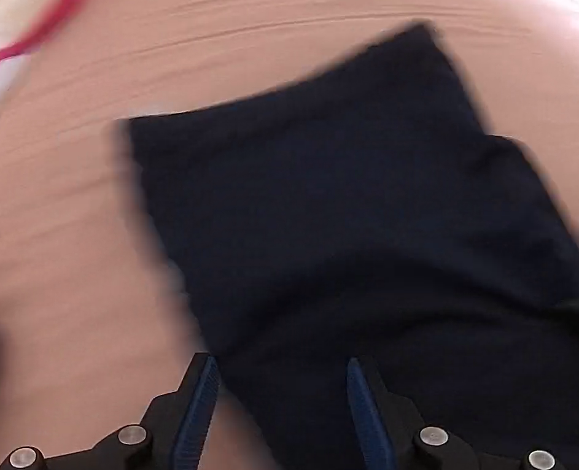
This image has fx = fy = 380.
<question>What's nearer the camera in this picture, the spot at (50, 323) or the spot at (274, 53)?
(a) the spot at (50, 323) (b) the spot at (274, 53)</question>
<answer>a</answer>
<question>How far does the camera sit from the spot at (108, 389)?
(a) 0.025 m (b) 0.088 m (c) 0.047 m (d) 0.167 m</question>
<answer>d</answer>
<question>Which is closer: the spot at (151, 280), the spot at (484, 19)?
(a) the spot at (484, 19) (b) the spot at (151, 280)</question>
<answer>b</answer>
<question>Who's farther from the camera here, the spot at (314, 31) or the spot at (10, 264)?
(a) the spot at (10, 264) (b) the spot at (314, 31)</question>
<answer>b</answer>
<question>So how far is the spot at (314, 31) from the spot at (10, 264)?
(a) 0.327 m (b) 0.167 m</question>
<answer>a</answer>
